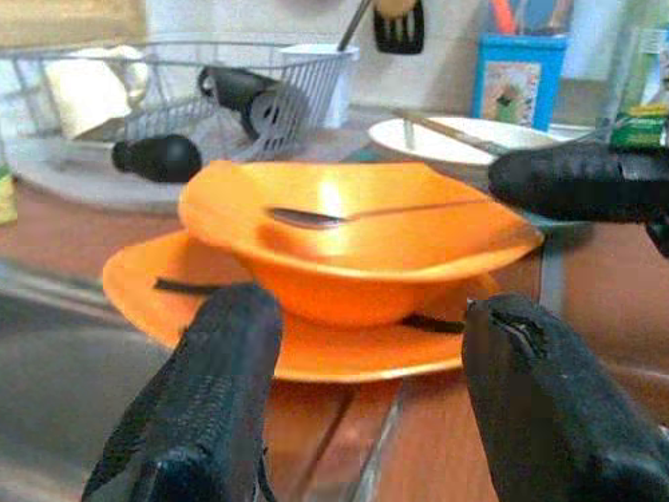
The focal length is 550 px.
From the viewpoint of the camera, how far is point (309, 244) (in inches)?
13.83

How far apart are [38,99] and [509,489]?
589mm

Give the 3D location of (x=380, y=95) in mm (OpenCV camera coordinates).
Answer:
(70, -237, 840)

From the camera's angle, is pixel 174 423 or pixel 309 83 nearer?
pixel 174 423

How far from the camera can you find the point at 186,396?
0.216 feet

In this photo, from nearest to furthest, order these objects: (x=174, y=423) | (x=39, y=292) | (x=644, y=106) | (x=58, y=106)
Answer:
1. (x=174, y=423)
2. (x=39, y=292)
3. (x=58, y=106)
4. (x=644, y=106)

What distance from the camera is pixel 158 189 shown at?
450 mm

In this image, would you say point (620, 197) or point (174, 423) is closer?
point (174, 423)

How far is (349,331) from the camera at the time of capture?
0.280 metres

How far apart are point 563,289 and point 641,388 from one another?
0.286 feet

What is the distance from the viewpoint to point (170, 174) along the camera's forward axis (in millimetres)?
443

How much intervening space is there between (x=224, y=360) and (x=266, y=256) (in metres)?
0.150

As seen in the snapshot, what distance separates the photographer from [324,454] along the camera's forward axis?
0.711 feet

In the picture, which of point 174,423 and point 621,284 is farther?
point 621,284

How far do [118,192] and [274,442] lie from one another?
30.7 cm

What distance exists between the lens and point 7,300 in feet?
1.069

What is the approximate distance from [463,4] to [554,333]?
2.521ft

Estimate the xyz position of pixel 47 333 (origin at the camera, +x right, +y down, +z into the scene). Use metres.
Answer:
(-0.176, 0.051, 0.322)

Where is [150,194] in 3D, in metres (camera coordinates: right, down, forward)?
(-0.153, -0.046, 0.444)

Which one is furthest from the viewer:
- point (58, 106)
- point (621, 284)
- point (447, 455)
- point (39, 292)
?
point (58, 106)

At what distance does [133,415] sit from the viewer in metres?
0.066

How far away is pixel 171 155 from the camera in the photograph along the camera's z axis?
440mm
